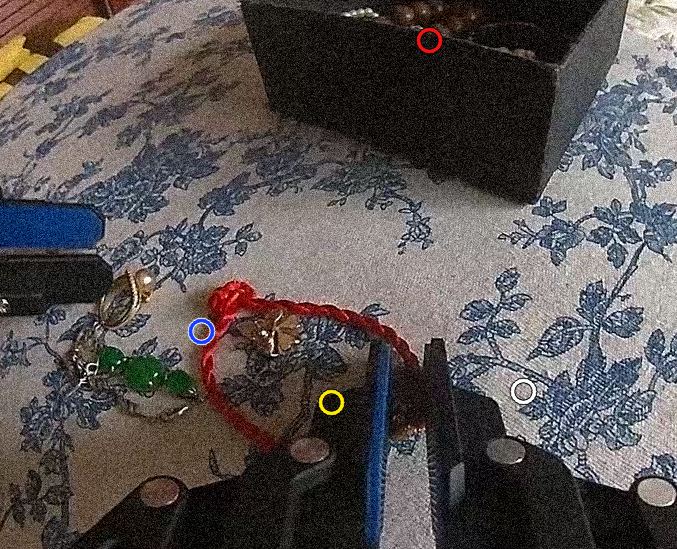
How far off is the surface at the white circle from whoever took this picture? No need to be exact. 120 mm
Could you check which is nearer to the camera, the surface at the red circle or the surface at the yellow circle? The surface at the yellow circle
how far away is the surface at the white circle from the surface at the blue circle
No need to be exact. 98 mm
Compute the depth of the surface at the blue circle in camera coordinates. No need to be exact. 150 mm
